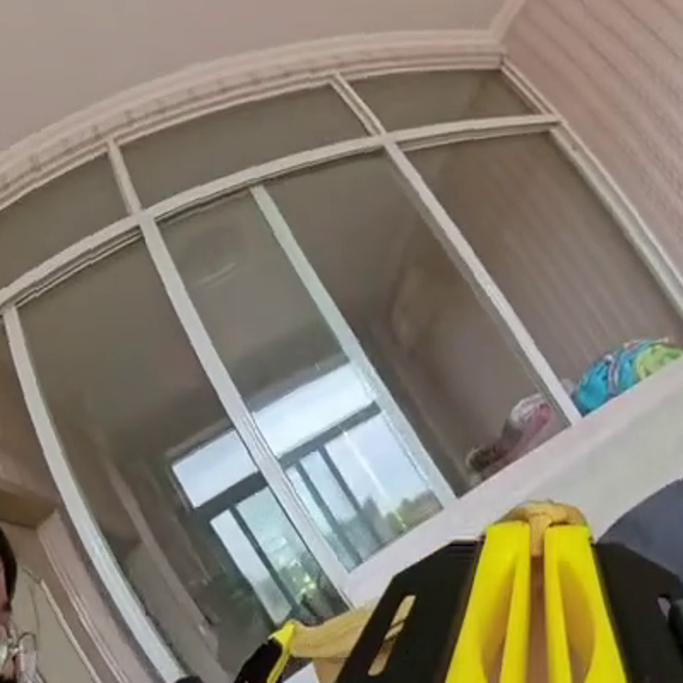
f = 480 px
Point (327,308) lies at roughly 54 inches from the camera.
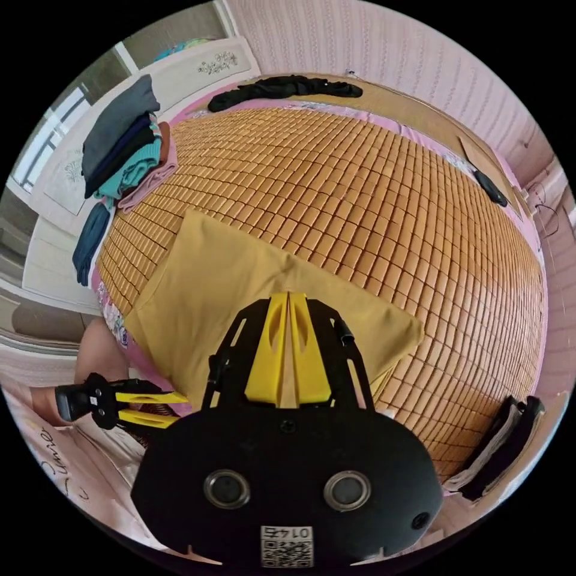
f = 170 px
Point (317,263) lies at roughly 8 inches from the camera.
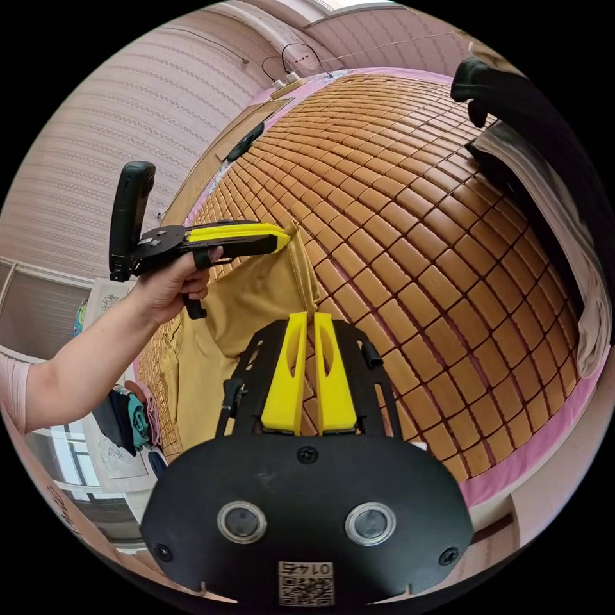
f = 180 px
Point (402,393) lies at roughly 5 inches from the camera.
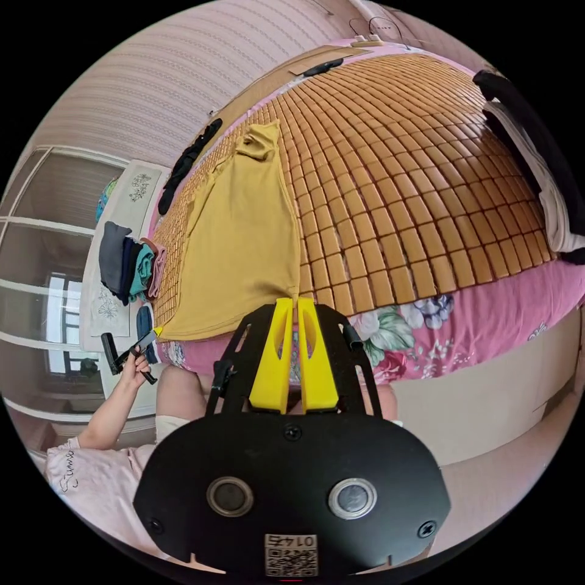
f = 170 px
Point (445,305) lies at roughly 5 inches from the camera.
